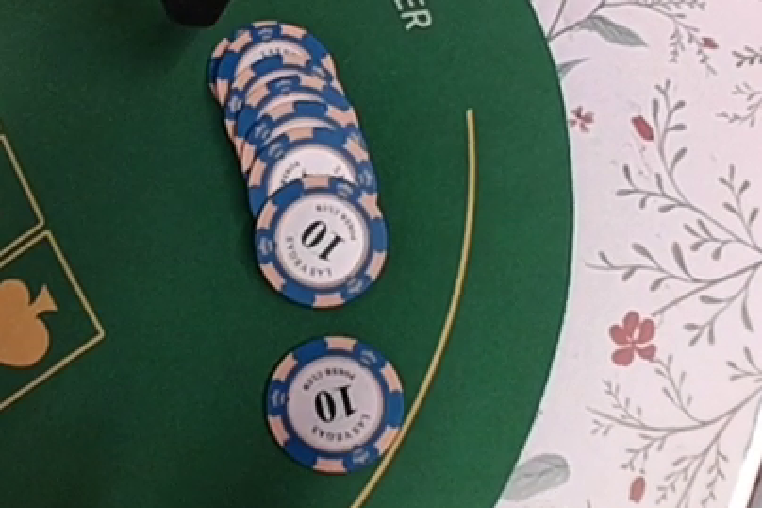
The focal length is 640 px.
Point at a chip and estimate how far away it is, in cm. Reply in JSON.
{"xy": [332, 405], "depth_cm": 18.2}
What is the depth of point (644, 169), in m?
0.22
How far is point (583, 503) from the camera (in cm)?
17.8
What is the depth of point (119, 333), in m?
0.19
